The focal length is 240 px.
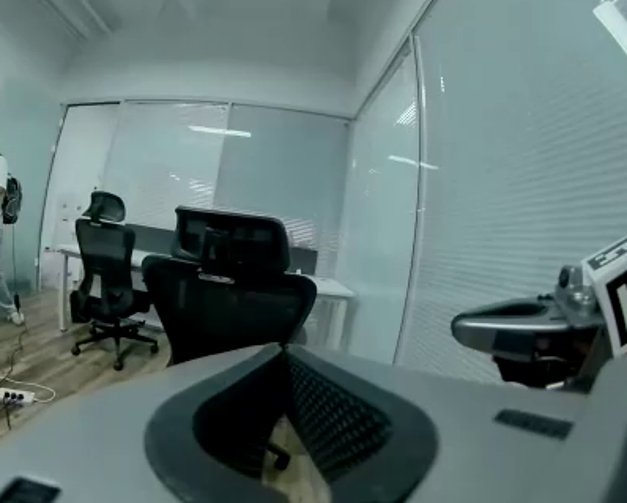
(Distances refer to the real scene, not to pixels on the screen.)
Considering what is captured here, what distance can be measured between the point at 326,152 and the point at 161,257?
207.8 centimetres

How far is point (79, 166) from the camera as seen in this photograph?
1815 mm

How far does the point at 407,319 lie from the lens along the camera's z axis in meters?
1.151

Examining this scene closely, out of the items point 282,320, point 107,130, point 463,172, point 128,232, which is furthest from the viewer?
point 107,130

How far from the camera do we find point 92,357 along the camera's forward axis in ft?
4.186

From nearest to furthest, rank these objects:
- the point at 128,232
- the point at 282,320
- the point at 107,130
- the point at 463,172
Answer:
1. the point at 282,320
2. the point at 463,172
3. the point at 128,232
4. the point at 107,130

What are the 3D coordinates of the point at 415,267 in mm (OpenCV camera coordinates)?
(501, 82, 1154)

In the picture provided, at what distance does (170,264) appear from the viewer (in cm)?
58.2

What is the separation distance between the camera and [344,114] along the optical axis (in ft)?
7.523

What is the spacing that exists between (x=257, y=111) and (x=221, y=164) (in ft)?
2.271

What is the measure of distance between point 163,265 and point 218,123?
2.086 meters

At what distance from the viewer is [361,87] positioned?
208.7cm

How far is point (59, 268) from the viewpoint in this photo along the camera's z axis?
137.5cm

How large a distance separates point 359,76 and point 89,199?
3245mm

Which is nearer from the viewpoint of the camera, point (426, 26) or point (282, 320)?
point (282, 320)

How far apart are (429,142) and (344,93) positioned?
67.13 inches

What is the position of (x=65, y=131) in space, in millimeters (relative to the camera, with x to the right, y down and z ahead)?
(-2953, -1401, 1725)

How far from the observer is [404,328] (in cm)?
116.4

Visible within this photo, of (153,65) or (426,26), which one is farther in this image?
(153,65)

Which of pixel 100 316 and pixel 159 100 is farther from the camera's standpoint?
pixel 159 100

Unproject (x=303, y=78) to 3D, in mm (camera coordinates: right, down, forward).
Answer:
(-65, -1890, 2214)

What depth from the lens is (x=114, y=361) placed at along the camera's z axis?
1.341m

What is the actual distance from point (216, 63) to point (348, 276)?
2647 millimetres
